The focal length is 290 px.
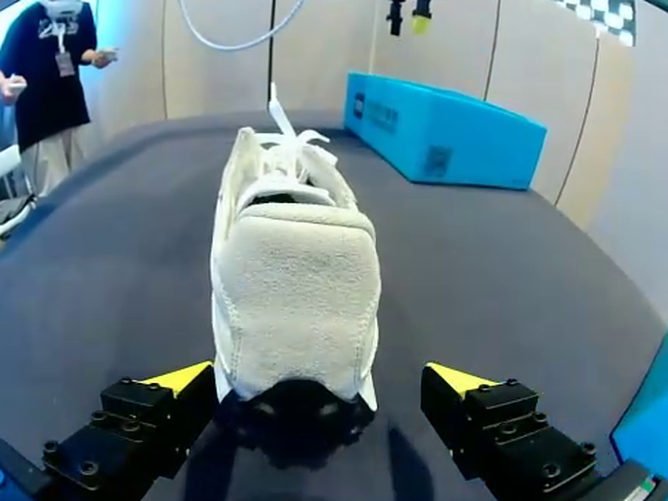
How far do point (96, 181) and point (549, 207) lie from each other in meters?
0.83

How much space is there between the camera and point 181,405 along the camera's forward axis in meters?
0.08

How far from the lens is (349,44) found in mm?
1422

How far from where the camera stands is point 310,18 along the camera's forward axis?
1.23 metres

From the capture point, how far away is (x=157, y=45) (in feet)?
4.06

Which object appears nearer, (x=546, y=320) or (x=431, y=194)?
(x=546, y=320)

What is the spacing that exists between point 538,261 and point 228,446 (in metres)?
0.36

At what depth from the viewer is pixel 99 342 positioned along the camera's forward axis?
150 millimetres

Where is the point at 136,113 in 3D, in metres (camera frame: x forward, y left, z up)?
(1.438, 1.302, 0.942)

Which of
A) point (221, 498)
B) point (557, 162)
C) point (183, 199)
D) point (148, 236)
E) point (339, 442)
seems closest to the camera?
point (221, 498)

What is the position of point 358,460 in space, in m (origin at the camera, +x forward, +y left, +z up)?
(0.121, -0.014, -0.109)

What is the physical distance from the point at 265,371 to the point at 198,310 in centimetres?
14.2

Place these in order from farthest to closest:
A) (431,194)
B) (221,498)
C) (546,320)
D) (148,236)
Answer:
(431,194)
(148,236)
(546,320)
(221,498)

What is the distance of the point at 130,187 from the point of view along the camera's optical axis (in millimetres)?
344

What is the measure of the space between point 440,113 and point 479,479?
1.342ft

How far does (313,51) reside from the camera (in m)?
1.37

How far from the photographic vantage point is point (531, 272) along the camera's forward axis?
27.0 cm

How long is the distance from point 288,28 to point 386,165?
1357mm

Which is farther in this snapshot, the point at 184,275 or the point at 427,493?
the point at 184,275

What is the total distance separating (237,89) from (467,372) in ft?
5.60

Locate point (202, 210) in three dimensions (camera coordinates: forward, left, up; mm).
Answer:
(302, 149, 46)

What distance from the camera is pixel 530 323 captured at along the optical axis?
20.9 centimetres

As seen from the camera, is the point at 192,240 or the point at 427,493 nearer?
the point at 427,493
